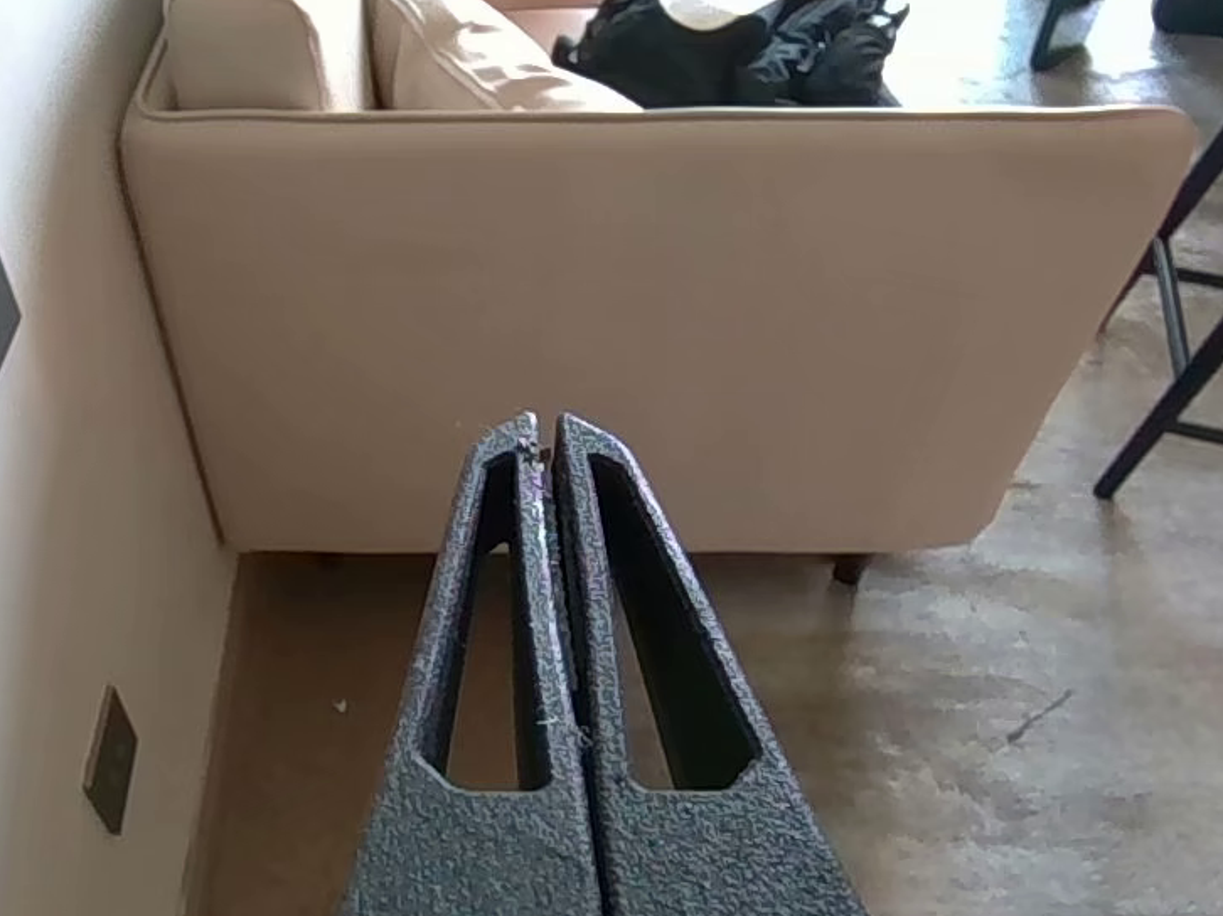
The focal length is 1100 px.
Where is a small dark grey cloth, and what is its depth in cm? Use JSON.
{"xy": [755, 10], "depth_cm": 119.8}
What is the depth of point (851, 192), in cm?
85.3
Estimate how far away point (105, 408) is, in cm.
80.7
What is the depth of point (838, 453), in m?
1.09
